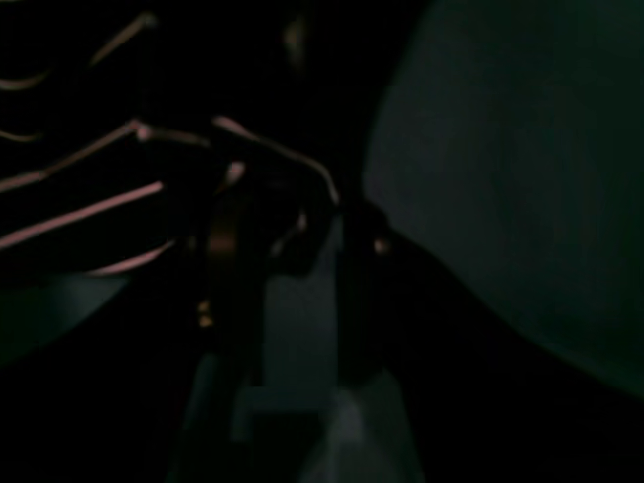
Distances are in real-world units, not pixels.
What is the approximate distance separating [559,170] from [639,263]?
40 mm

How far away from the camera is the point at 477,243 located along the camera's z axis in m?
0.134

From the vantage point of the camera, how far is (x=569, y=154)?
4.97 inches

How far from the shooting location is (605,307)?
0.424ft

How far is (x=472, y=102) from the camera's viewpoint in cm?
13.0

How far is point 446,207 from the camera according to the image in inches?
5.28

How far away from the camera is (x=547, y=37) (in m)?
0.124

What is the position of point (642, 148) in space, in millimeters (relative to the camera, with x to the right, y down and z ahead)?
(102, -30, 123)

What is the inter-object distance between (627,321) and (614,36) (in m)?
0.092

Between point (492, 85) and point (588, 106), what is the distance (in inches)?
1.19

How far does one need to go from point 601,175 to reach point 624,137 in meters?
0.013

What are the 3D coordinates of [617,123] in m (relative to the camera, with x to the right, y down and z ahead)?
(0.094, -0.038, 0.123)

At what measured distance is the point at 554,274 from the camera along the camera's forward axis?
0.429 feet

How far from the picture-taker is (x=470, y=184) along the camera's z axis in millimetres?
132

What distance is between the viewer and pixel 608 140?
0.407 feet

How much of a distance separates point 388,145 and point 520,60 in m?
0.051

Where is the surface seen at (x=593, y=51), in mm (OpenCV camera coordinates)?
(86, -61, 122)
